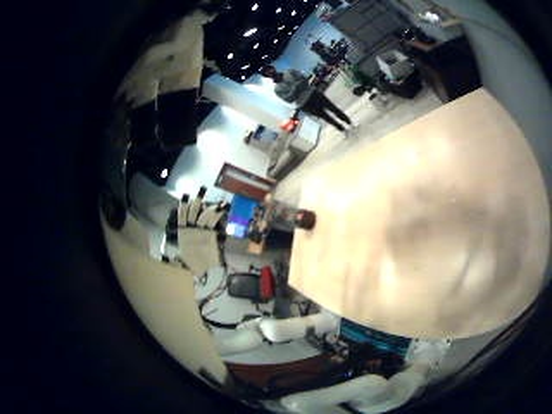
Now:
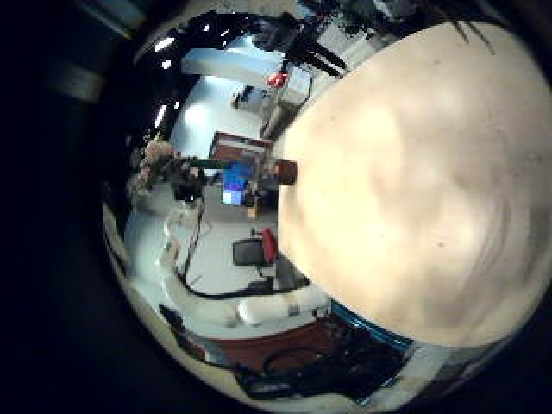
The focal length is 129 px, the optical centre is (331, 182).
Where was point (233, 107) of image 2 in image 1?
[244, 143]
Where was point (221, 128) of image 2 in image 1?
[230, 160]
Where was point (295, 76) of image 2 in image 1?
[306, 125]
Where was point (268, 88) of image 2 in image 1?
[279, 132]
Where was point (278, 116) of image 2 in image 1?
[286, 159]
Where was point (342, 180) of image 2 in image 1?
[355, 231]
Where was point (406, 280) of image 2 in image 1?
[398, 292]
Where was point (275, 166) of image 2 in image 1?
[296, 213]
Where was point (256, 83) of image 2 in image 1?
[268, 124]
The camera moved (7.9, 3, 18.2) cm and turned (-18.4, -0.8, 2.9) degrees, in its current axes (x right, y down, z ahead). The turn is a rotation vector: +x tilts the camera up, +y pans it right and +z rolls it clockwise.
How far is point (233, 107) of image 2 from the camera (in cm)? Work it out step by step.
Same point in image 1: (244, 143)
Lens distortion: too large to triangulate
Depth ≈ 313.6 cm
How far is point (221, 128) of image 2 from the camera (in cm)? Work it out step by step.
Same point in image 1: (230, 160)
Lens distortion: too large to triangulate
Depth ≈ 297.7 cm
